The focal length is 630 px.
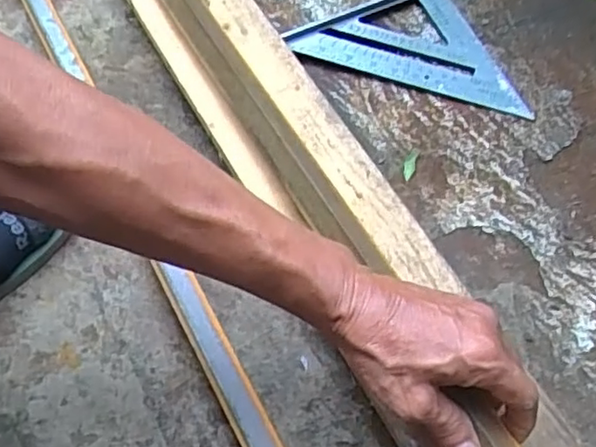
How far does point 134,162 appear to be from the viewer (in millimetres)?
297

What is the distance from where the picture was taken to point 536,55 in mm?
605

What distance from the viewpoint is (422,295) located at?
1.208ft

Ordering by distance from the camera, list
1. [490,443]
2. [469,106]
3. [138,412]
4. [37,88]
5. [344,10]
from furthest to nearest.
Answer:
[344,10] > [469,106] > [138,412] > [490,443] > [37,88]

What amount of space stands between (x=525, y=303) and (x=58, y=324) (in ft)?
1.230

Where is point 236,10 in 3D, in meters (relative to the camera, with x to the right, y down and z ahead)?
(-0.058, -0.202, 0.600)

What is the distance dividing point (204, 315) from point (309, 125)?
182 mm

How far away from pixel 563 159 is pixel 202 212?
1.223 ft

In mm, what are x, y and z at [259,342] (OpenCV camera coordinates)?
(-30, 94, 498)

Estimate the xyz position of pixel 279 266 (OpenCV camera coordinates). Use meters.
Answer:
(-0.010, 0.023, 0.334)

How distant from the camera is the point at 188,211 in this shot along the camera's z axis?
31.5 cm

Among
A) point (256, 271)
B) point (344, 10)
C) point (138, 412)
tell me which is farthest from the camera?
point (344, 10)

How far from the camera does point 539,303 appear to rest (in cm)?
49.5

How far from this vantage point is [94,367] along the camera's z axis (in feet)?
1.644

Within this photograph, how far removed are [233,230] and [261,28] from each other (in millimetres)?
322

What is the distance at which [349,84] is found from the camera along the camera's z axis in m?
0.601

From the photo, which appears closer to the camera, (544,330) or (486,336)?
(486,336)

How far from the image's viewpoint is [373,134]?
1.892 ft

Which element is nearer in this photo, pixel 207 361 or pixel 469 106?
pixel 207 361

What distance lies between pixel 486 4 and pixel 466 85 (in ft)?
0.363

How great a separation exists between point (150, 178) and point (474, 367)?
0.199m

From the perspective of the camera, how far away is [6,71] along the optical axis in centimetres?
26.9

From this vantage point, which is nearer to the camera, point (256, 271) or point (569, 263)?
point (256, 271)
